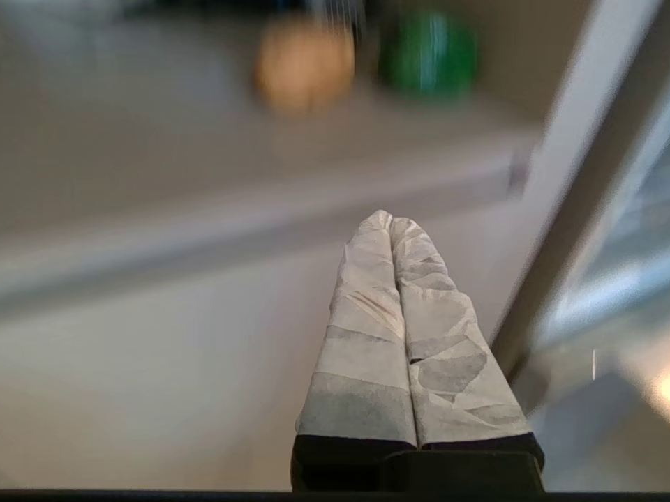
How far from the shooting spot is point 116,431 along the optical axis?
0.34m

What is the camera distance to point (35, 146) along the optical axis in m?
0.31

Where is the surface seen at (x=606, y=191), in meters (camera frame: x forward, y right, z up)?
(0.449, 0.272, 0.060)

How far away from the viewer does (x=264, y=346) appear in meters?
0.37

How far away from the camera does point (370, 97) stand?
14.79 inches

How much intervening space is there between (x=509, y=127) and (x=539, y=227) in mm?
165

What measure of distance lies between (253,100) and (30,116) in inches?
6.45

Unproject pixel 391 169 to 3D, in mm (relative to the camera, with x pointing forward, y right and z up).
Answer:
(307, 38, 55)

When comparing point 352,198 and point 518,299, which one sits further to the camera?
point 518,299

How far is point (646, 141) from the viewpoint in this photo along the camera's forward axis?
1.337ft

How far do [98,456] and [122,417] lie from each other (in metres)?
0.04

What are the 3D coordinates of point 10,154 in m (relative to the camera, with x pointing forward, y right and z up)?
(0.304, -0.212, 0.063)

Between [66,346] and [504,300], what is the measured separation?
1.471ft

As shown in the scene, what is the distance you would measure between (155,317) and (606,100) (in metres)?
0.40

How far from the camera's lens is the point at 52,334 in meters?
0.27

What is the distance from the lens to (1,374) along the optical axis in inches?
10.45

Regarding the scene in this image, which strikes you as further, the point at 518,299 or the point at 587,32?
the point at 518,299

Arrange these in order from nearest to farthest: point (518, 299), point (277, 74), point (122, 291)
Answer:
point (122, 291) < point (277, 74) < point (518, 299)

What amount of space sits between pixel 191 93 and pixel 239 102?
45 millimetres

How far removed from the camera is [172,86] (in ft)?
1.27

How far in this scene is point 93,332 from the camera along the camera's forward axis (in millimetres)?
279

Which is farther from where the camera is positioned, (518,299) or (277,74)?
(518,299)

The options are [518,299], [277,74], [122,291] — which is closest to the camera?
[122,291]
